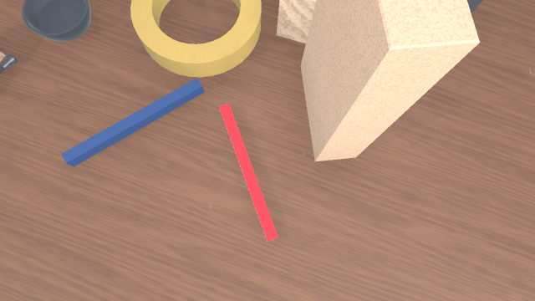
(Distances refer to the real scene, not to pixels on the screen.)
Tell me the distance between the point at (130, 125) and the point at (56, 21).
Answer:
12.9 cm.
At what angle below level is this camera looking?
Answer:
74 degrees.
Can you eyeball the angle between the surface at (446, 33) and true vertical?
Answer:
90 degrees.
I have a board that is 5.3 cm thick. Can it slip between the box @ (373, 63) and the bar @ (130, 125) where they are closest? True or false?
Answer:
True.
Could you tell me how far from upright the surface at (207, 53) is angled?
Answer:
90 degrees.
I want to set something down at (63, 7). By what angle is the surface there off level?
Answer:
0 degrees.
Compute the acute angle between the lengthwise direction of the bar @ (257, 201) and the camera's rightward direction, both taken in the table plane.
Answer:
70 degrees.
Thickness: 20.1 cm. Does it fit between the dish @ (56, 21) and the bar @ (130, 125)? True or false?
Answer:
False.
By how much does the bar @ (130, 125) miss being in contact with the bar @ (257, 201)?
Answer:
2.1 cm.
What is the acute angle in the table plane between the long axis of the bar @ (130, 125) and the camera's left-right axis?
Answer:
33 degrees.
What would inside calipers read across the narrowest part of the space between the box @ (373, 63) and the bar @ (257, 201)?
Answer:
5.1 cm.
